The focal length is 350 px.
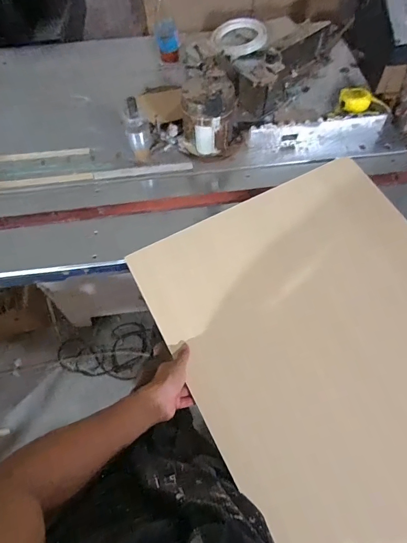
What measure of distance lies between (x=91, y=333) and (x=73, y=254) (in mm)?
479

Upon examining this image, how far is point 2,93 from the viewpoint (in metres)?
1.009

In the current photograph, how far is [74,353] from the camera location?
4.706 feet

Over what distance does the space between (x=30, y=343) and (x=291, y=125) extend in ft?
4.044

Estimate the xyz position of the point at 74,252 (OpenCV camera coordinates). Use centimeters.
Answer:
(-40.9, -6.1, 112.0)

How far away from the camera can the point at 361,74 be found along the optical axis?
0.965 m

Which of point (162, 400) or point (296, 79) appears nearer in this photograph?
point (162, 400)

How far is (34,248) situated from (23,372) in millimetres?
604

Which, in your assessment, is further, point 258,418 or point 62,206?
point 62,206

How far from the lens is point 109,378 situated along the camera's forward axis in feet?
4.554

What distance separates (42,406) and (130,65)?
125.7 cm

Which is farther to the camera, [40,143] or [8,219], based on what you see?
[40,143]

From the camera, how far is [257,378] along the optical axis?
626 millimetres

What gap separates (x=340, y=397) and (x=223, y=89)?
0.646 metres

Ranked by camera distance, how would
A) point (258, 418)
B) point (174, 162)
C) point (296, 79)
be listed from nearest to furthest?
1. point (258, 418)
2. point (174, 162)
3. point (296, 79)

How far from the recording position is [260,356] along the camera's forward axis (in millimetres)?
636

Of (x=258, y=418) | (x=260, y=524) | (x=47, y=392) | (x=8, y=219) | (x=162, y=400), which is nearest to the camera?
(x=260, y=524)

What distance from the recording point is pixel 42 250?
1.073 meters

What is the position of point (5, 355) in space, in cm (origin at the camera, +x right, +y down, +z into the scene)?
(-77.4, 32.7, 137.9)

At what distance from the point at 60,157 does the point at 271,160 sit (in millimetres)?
518

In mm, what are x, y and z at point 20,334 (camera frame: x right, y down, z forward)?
(-726, 249, 1401)

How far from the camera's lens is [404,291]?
67.6 centimetres

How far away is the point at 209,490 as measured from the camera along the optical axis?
1.327 feet
